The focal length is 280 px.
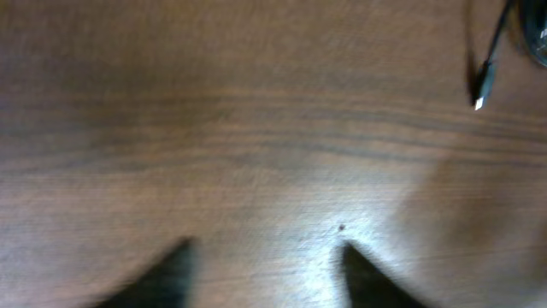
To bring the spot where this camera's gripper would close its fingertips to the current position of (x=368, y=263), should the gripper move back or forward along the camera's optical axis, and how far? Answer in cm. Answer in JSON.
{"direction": "back", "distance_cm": 2.1}

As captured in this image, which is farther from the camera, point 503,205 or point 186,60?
point 503,205

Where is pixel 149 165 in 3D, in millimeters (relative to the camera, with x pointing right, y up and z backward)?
(-59, -5, -130)

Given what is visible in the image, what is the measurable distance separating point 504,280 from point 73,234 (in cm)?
30.1

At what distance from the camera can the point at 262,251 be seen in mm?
155

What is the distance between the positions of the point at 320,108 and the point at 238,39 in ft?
0.179

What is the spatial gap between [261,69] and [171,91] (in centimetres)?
4.4

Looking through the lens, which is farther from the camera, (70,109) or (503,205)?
(503,205)

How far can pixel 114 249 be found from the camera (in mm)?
133

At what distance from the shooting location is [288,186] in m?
0.153

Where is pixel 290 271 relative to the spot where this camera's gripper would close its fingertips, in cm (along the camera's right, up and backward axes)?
(1.0, -3.5, -6.8)

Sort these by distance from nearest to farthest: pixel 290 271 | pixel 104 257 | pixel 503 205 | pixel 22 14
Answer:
pixel 22 14 → pixel 104 257 → pixel 290 271 → pixel 503 205

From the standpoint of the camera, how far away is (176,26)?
0.406ft

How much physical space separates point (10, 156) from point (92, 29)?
63 millimetres

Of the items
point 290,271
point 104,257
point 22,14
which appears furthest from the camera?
point 290,271

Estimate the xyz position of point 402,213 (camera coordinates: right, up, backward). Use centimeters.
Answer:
(8.3, -3.8, -17.9)

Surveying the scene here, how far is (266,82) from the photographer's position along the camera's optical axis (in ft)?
0.457

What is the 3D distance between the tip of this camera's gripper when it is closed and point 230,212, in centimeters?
5.6

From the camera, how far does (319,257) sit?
0.548 ft

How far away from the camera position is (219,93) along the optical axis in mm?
134

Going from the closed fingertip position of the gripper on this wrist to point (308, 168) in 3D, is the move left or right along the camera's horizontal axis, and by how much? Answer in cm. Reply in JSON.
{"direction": "right", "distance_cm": 2.0}

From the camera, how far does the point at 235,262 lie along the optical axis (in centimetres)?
15.2

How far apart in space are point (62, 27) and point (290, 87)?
101 millimetres

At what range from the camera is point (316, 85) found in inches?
5.80

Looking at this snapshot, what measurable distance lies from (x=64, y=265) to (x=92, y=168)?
4.8 centimetres

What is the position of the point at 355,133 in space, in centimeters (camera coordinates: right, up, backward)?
(4.7, 1.2, -15.9)
